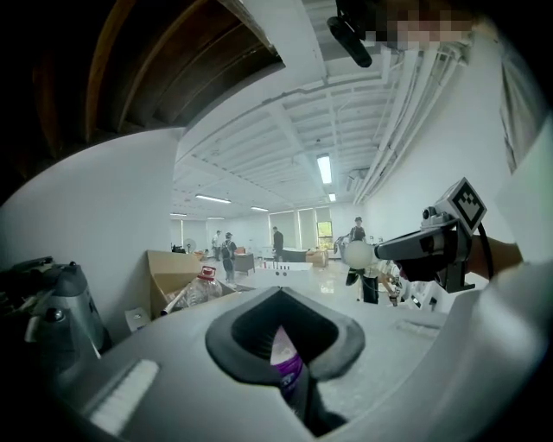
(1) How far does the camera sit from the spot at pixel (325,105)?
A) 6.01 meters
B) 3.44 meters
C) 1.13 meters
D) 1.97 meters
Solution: C)
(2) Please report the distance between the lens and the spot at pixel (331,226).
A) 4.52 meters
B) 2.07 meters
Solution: A)
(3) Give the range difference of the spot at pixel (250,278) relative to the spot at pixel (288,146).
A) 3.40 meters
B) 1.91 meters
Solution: B)
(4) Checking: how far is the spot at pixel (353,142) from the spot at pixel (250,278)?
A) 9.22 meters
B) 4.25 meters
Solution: B)
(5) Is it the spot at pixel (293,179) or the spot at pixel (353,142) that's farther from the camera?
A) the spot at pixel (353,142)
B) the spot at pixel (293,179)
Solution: B)
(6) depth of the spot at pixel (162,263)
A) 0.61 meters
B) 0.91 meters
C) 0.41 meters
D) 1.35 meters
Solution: B)
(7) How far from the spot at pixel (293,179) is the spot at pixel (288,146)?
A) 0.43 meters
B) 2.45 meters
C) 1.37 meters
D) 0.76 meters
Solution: C)
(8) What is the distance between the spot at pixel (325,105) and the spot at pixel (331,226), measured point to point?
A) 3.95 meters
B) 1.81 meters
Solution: A)
